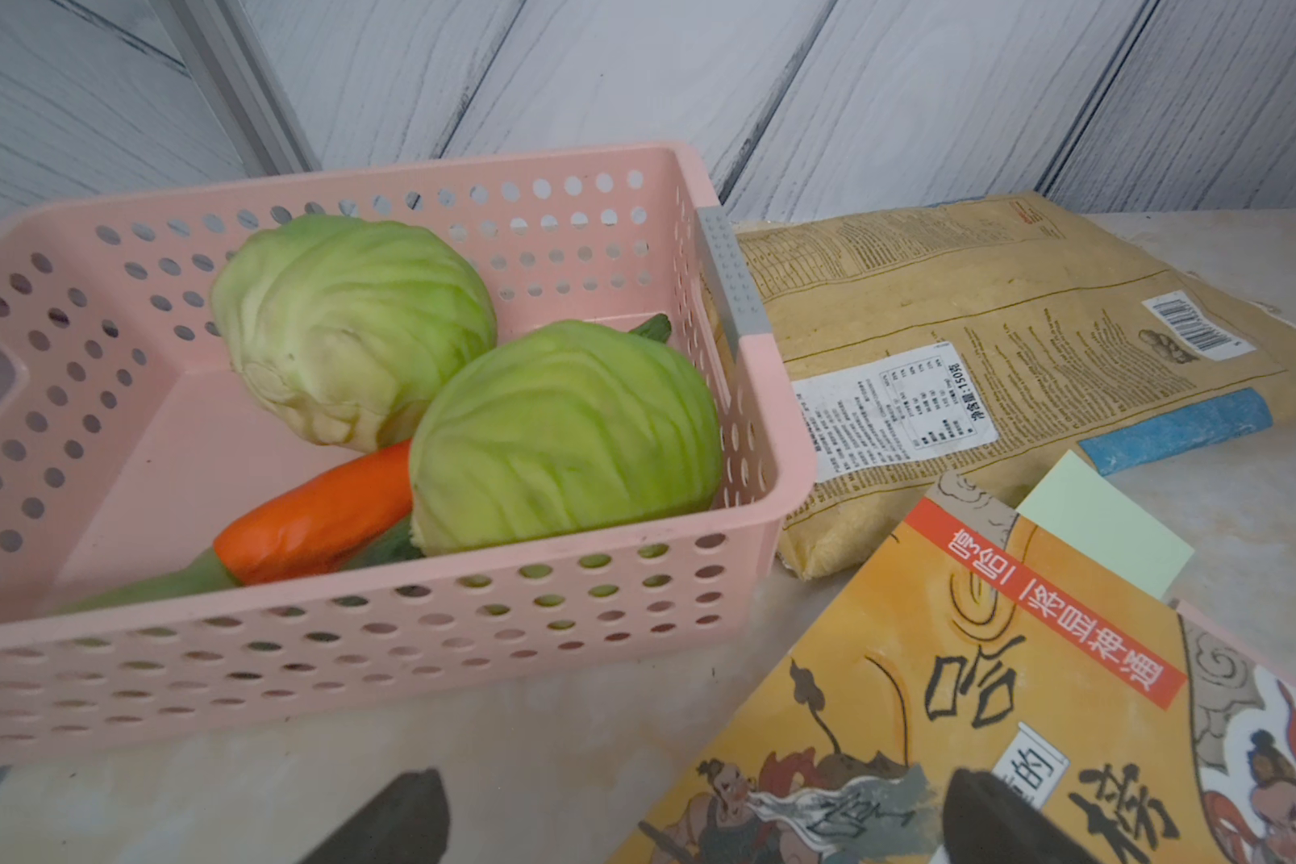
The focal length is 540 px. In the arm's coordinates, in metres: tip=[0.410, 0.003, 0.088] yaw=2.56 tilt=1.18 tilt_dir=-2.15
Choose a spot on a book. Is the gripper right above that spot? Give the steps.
Book: pixel (975, 704)
Going straight down, the gripper lands at: (677, 842)
Gap right in the image ≈ 0.087 m
Gap up in the image ≈ 0.030 m
Image right, in the arm's axes = (cos(yaw), sin(yaw)) = (cos(2.56), sin(2.56)) = (-0.836, 0.549)
Image up, in the arm's axes = (-sin(yaw), cos(yaw)) = (-0.549, -0.836)
Move = gap right × image right + gap up × image up = 0.087 × (-0.836, 0.549) + 0.030 × (-0.549, -0.836) = (-0.089, 0.023) m
New position = tip + move = (0.410, 0.003) + (-0.089, 0.023) = (0.321, 0.026) m
Length of the move = √((-0.089)² + 0.023²) = 0.092 m
Lined up (within 0.02 m)? 0.092 ≥ 0.02, so no
